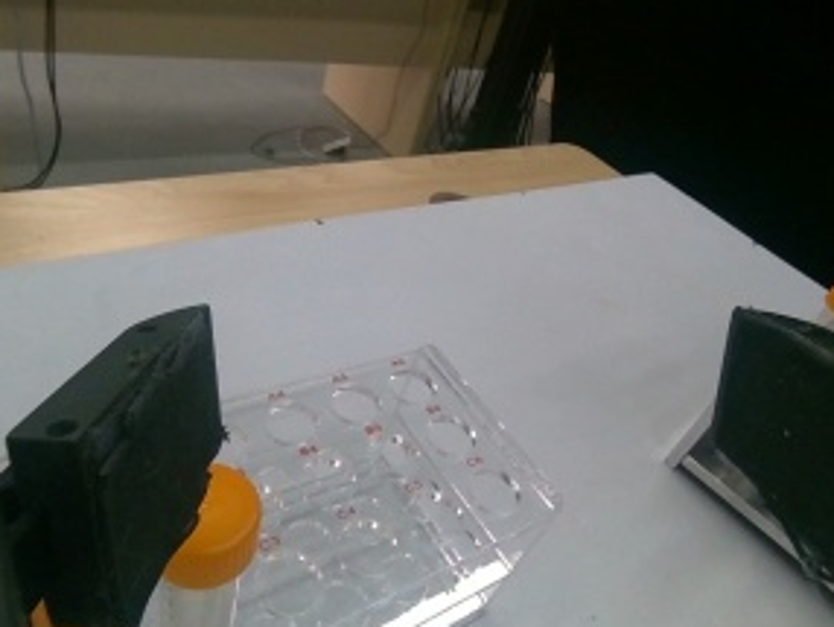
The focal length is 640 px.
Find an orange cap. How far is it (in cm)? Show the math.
Pixel: (211, 558)
Endpoints: (198, 588), (247, 479)
Apparent size = sqrt((247 - 198)**2 + (588 - 479)**2) = 120 px
Physical size ~ 2.1 cm
Depth = focal length * physical size / apparent size = 640 * 2.1 / 120 = 11.2 cm
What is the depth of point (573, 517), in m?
0.293
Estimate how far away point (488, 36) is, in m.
1.784
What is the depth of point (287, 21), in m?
1.531
